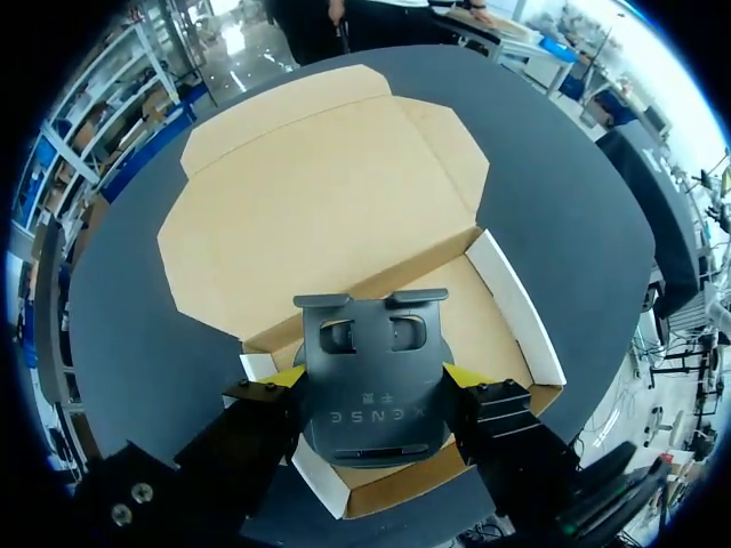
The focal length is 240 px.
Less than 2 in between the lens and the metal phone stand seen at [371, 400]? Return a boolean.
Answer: False
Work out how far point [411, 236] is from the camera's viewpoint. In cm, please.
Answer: ~16.6 cm
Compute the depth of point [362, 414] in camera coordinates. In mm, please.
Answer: ~94 mm
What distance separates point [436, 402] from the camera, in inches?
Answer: ~3.8 in
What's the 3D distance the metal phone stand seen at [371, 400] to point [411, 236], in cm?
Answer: ~11.2 cm
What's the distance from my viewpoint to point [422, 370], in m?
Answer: ~0.099 m
